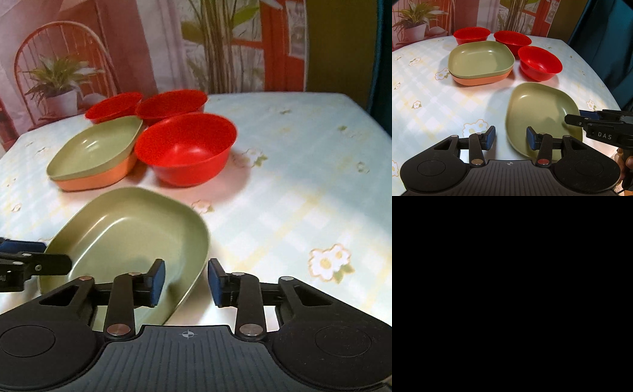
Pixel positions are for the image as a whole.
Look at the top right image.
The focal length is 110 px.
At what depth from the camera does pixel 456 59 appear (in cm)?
24.3

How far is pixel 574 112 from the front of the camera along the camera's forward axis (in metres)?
0.19

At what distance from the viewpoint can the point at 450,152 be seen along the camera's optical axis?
0.209 ft

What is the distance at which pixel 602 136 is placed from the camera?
103 millimetres

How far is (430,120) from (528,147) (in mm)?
175

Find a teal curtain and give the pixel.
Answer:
[610,45]

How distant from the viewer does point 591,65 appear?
437mm

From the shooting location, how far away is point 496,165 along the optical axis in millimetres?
57

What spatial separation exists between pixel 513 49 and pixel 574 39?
629mm

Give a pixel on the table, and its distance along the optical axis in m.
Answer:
(429,98), 0.188 m

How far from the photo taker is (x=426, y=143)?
0.457 feet

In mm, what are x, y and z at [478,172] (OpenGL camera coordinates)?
(-17, -38, -50)

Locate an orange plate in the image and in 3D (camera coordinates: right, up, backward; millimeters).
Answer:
(482,80), at (-53, 40, -210)

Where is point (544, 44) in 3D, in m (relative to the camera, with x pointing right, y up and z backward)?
(0.153, 0.247, -0.432)

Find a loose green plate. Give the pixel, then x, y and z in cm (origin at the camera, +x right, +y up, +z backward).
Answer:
[542,108], at (6.2, -1.4, -20.5)

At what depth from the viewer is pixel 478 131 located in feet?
0.57

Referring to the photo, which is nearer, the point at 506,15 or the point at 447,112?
the point at 447,112

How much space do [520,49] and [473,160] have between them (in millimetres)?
267

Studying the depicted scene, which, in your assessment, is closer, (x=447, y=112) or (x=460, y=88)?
(x=447, y=112)

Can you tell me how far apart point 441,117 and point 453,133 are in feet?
0.13

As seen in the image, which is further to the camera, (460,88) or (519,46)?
(519,46)
